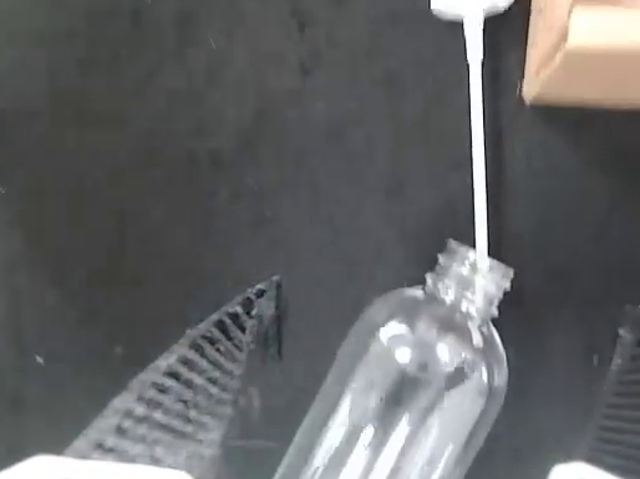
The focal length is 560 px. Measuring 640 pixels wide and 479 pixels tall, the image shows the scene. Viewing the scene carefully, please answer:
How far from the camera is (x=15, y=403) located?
0.658ft

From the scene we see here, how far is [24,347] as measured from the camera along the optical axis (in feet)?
0.655

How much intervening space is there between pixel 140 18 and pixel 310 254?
9.9cm

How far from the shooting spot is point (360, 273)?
173 millimetres

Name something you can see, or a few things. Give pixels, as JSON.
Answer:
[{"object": "clear bottle", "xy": [406, 414]}]

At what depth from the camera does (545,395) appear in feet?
0.532

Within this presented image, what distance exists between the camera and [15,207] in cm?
20.0

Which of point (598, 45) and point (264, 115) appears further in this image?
point (264, 115)

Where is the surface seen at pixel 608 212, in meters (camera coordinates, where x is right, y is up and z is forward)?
(0.081, 0.008, 0.158)

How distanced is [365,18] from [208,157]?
6.6 centimetres

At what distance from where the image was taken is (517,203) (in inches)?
6.41

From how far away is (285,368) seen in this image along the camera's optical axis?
179 millimetres

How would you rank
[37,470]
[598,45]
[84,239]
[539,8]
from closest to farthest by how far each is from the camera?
[37,470], [598,45], [539,8], [84,239]

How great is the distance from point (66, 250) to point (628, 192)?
7.00 inches

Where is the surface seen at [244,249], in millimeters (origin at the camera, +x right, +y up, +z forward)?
(-24, -3, 181)

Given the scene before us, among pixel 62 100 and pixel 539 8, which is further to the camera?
pixel 62 100

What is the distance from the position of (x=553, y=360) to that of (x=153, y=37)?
161 mm

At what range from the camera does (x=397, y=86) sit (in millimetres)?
170
